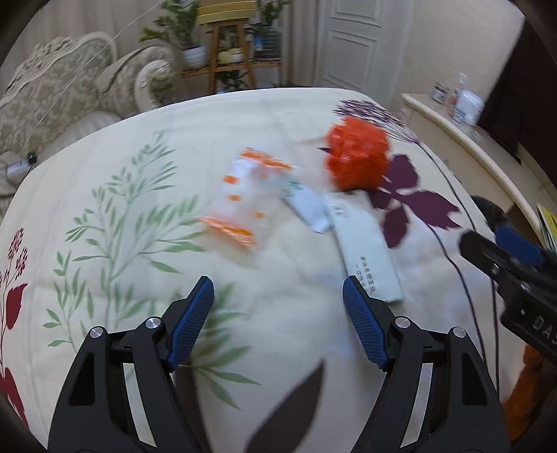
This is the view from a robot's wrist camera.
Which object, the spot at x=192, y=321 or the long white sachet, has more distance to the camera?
the long white sachet
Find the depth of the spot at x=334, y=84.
159.2 centimetres
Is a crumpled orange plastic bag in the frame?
yes
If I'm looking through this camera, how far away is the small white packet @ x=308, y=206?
15.0 centimetres
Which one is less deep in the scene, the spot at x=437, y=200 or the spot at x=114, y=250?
the spot at x=114, y=250
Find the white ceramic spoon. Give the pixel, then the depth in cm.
not in view
